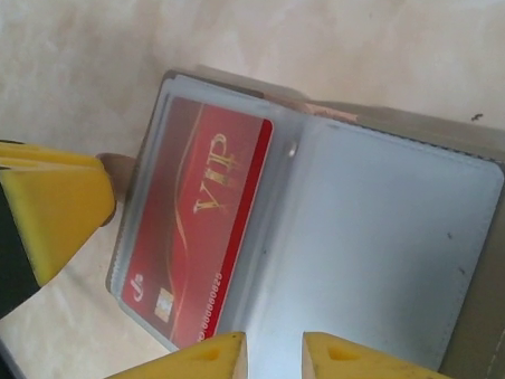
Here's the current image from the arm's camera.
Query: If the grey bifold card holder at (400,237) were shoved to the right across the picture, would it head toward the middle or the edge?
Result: the edge
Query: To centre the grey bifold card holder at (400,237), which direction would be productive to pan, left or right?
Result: right
